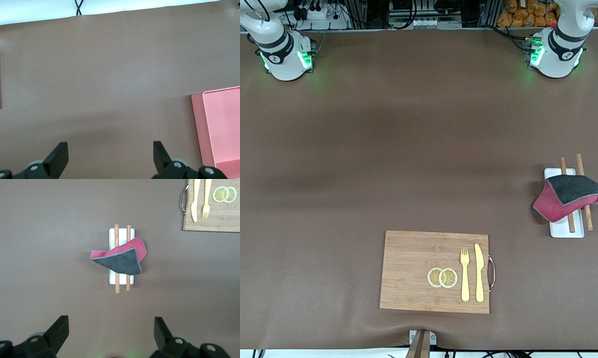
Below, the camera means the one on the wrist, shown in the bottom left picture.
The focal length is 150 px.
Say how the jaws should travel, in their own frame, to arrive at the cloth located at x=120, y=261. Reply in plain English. About 6 mm to the right, 62 mm up and 345 mm forward.
